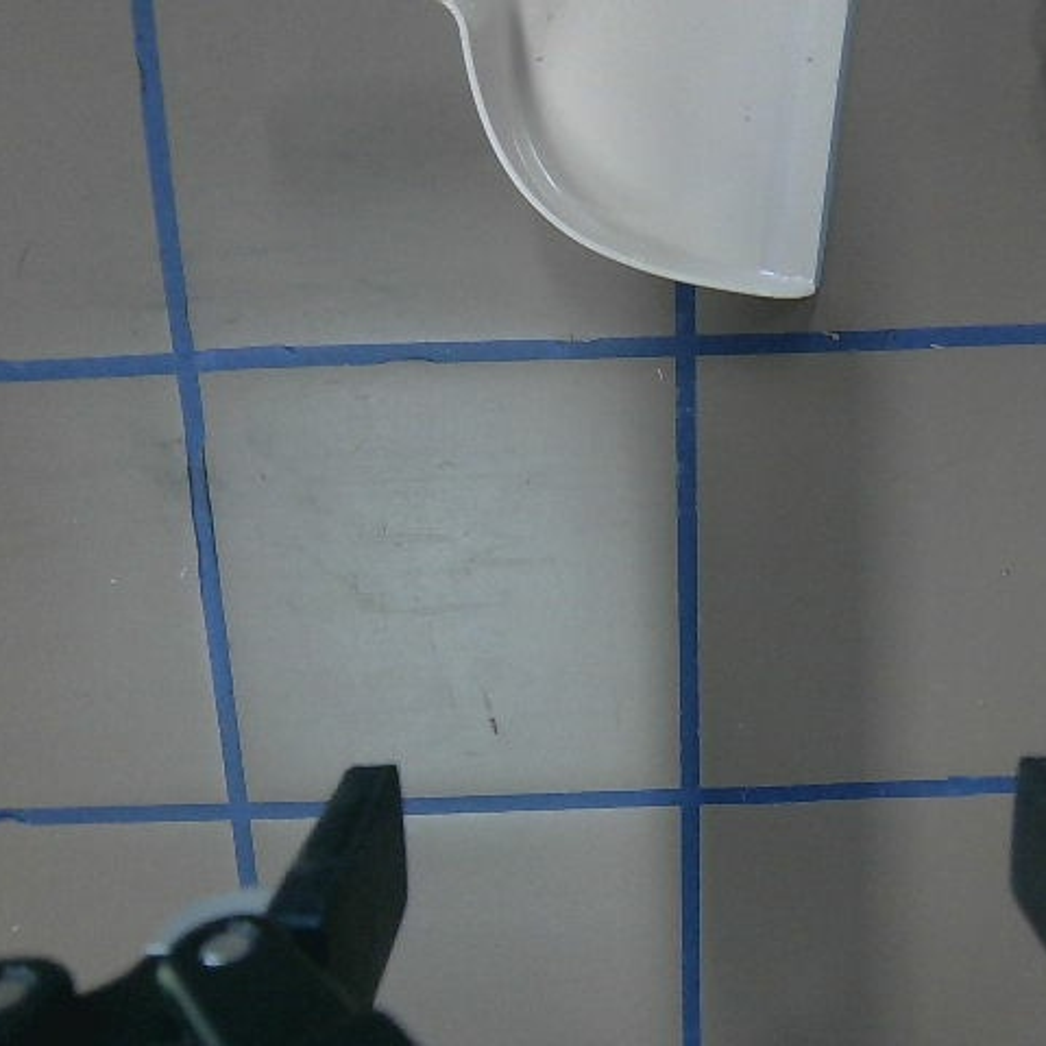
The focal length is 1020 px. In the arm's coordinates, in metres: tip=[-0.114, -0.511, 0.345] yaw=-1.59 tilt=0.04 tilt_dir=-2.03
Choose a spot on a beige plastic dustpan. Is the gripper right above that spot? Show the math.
Beige plastic dustpan: at (663, 129)
Going straight down, the gripper lands at: (650, 442)
Gap right in the image ≈ 0.008 m
Gap up in the image ≈ 0.144 m
Image right, in the arm's axes = (cos(yaw), sin(yaw)) = (cos(-1.59), sin(-1.59)) = (-0.019, -1.000)
Image up, in the arm's axes = (-sin(yaw), cos(yaw)) = (1.000, -0.019)
Move = gap right * image right + gap up * image up = 0.008 * (-0.019, -1.000) + 0.144 * (1.000, -0.019) = (0.144, -0.011) m
Target = tip + move = (-0.114, -0.511) + (0.144, -0.011) = (0.030, -0.522) m
Length of the move = sqrt(0.144^2 + (-0.011)^2) = 0.144 m
Lined up (within 0.02 m)? 0.144 >= 0.02, so no
